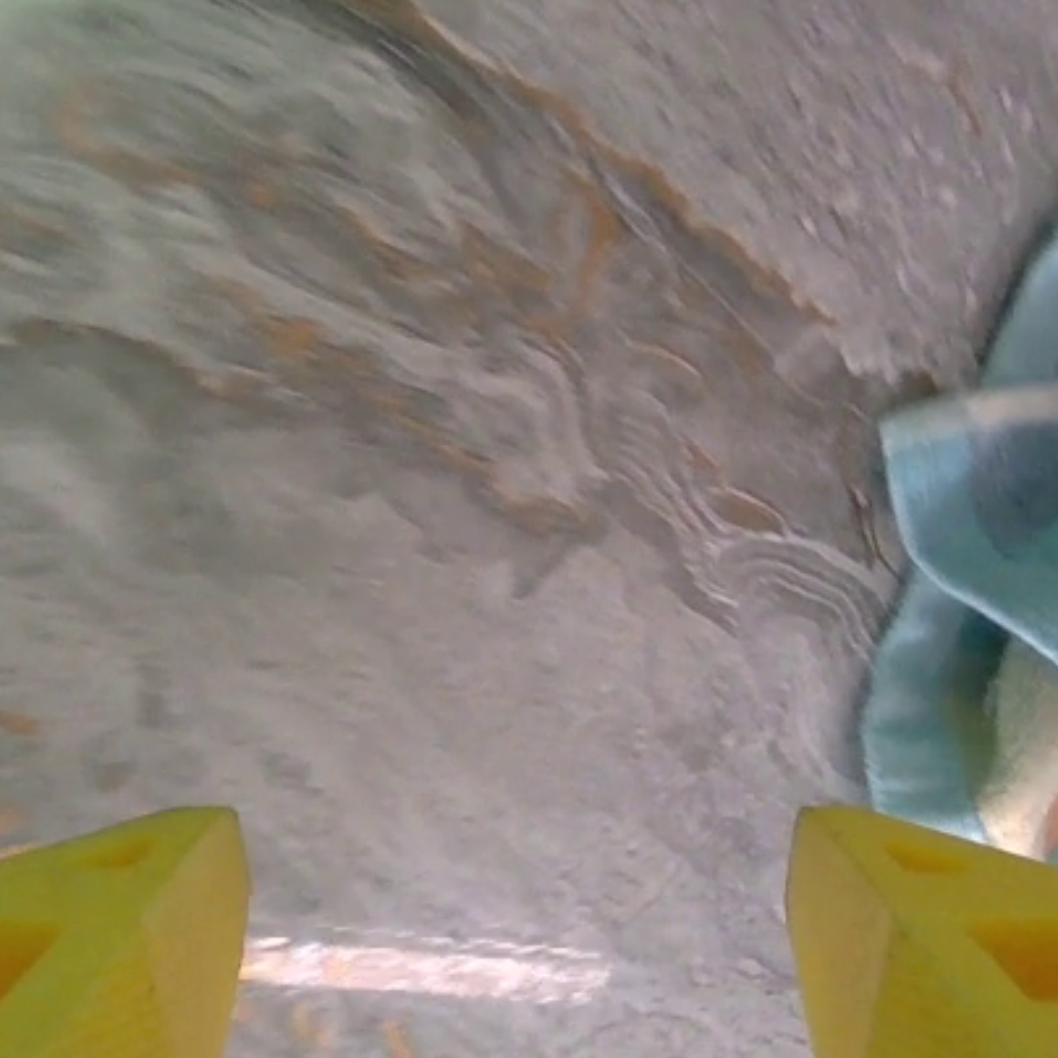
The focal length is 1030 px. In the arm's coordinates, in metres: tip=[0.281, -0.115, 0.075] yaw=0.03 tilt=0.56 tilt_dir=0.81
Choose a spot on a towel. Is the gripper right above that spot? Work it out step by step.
Towel: at (1027, 697)
Spot straight below the gripper: (345, 696)
Gap right in the image ≈ 0.124 m
Gap up in the image ≈ -0.012 m
Image right, in the arm's axes = (cos(yaw), sin(yaw)) = (cos(0.03), sin(0.03)) = (1.000, 0.030)
Image up, in the arm's axes = (-sin(yaw), cos(yaw)) = (-0.030, 1.000)
Move = gap right * image right + gap up * image up = 0.124 * (1.000, 0.030) + (-0.012) * (-0.030, 1.000) = (0.124, -0.008) m
Goal = tip + move = (0.281, -0.115) + (0.124, -0.008) = (0.405, -0.123) m
Length of the move = sqrt(0.124^2 + (-0.008)^2) = 0.124 m
Lined up (within 0.02 m)? 0.124 >= 0.02, so no
